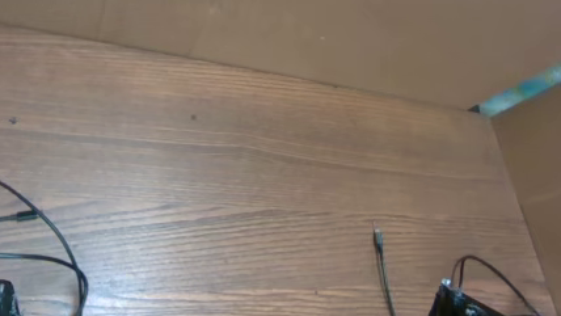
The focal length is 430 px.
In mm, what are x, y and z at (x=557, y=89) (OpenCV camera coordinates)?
(572, -142, 949)

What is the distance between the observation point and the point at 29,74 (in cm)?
55.9

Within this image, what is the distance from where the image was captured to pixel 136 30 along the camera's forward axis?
0.631 metres

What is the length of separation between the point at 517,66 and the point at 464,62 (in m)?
0.118

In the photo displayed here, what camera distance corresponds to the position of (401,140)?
0.882 metres

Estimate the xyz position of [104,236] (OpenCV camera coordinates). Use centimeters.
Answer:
(-22.9, 10.2, 52.9)

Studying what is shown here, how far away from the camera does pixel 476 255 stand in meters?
0.858

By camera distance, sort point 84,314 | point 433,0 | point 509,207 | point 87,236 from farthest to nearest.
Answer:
1. point 509,207
2. point 433,0
3. point 87,236
4. point 84,314

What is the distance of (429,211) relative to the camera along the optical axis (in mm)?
841

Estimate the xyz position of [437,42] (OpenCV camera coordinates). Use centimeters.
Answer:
(26.7, -20.0, 76.8)

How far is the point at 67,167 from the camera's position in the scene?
1.768 feet

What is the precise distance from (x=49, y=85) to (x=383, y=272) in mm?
598

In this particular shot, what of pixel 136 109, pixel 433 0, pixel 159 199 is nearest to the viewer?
pixel 159 199

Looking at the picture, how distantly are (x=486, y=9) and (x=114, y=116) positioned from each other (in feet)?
1.968

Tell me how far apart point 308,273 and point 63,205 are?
0.368m

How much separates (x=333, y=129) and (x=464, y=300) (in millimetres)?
722

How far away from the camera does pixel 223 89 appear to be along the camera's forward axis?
715 mm

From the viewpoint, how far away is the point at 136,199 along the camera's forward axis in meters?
0.569

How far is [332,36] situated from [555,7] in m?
0.354

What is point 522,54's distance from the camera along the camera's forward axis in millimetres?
842

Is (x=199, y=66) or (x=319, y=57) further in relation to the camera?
(x=319, y=57)

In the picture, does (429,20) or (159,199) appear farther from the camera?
(429,20)
